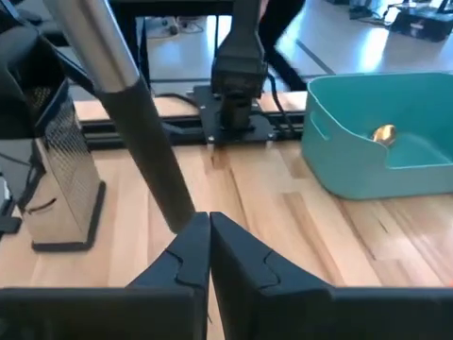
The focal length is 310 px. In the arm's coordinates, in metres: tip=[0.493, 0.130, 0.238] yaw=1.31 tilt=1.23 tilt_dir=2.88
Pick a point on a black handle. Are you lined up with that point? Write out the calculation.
Black handle: at (4, 83)
Spot straight below the gripper: below the picture
Offset right in the picture ≈ -0.159 m
Offset up in the picture ≈ 0.168 m
Picture right, in the arm's axes = (cos(yaw), sin(yaw)) = (cos(1.31), sin(1.31)) = (0.258, 0.966)
Picture up, in the arm's axes = (-sin(yaw), cos(yaw)) = (-0.966, 0.258)
Move = offset right × picture right + offset up × picture up = -0.159 × (0.258, 0.966) + 0.168 × (-0.966, 0.258) = (-0.203, -0.110) m
Target = tip + move = (0.493, 0.130) + (-0.203, -0.110) = (0.290, 0.020) m
Distance to move = √((-0.203)² + (-0.110)²) = 0.231 m
Lined up (within 0.02 m)? 0.231 ≥ 0.02, so no
